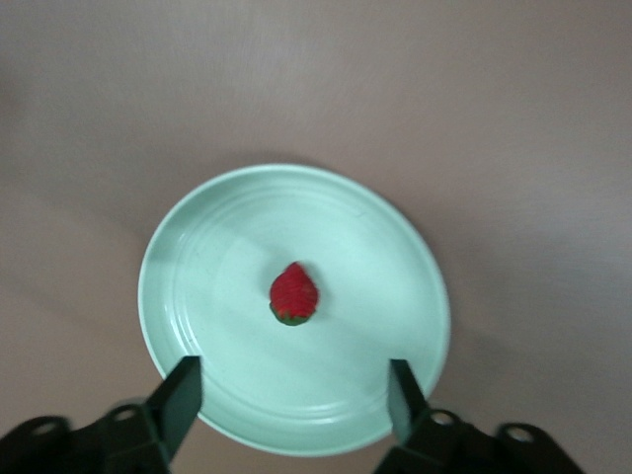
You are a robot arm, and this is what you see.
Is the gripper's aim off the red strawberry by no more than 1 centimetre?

no

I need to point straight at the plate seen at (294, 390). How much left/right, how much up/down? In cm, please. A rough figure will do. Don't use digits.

left: one centimetre / down: five centimetres

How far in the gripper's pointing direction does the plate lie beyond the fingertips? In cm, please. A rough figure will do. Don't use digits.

ten centimetres

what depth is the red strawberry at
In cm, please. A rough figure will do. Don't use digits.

twenty-three centimetres

